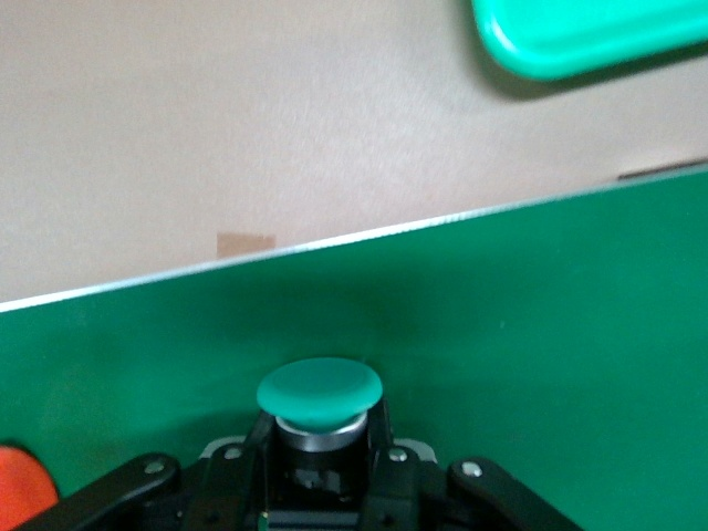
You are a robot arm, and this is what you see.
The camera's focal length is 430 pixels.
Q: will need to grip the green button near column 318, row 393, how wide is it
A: Around 39 mm.
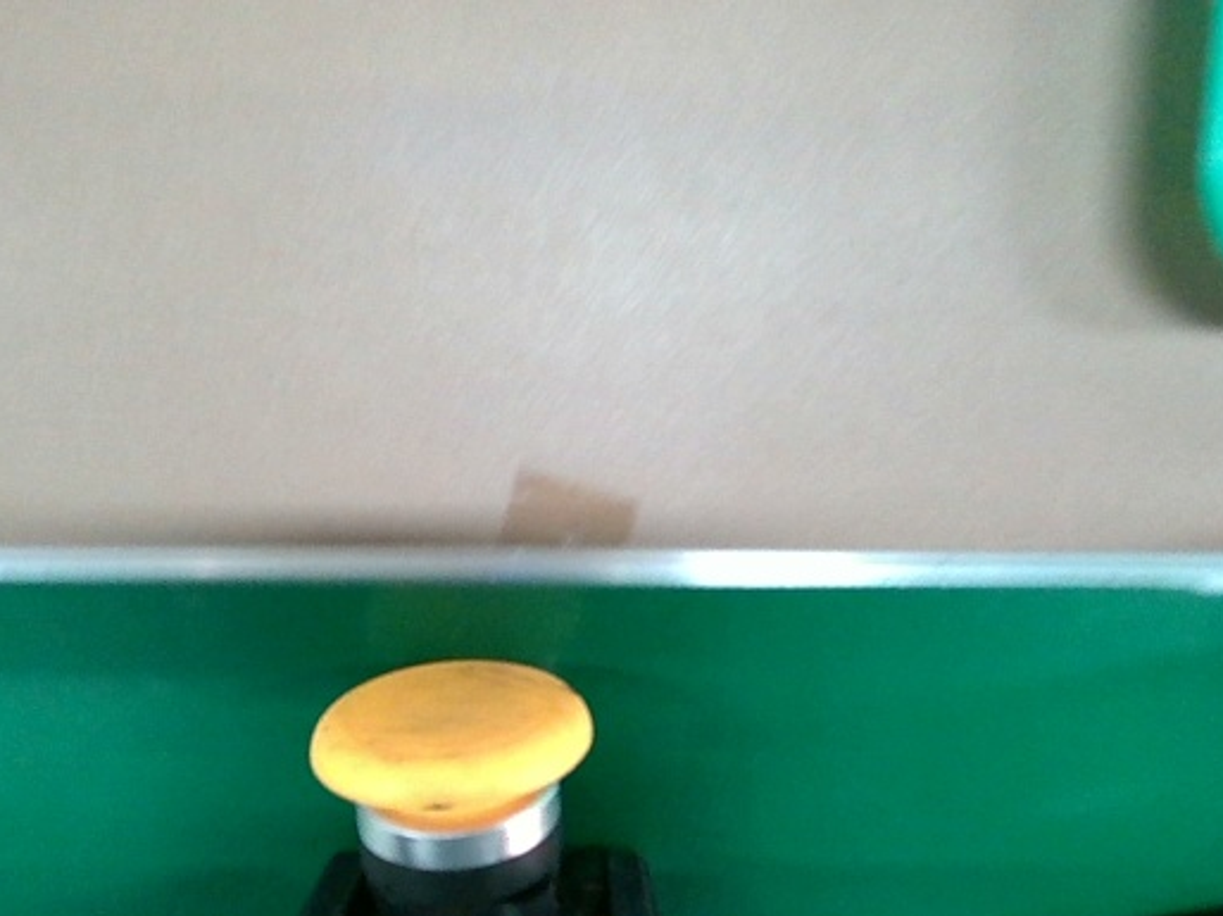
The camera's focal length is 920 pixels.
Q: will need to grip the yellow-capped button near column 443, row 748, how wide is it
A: Around 36 mm.
